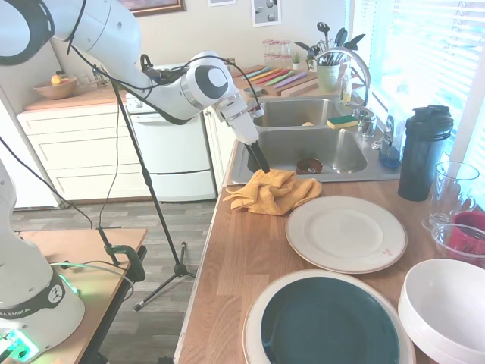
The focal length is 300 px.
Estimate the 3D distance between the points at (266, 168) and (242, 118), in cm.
15.8
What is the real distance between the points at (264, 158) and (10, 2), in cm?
57.9
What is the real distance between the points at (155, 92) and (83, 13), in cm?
24.5
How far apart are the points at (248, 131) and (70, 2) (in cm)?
42.6
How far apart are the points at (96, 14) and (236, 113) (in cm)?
35.4
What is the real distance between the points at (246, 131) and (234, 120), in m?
0.042
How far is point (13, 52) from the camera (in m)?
0.399
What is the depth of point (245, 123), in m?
0.735
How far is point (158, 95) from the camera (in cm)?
71.0
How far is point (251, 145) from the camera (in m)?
0.783
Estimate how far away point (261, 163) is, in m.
0.807
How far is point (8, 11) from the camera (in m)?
0.377
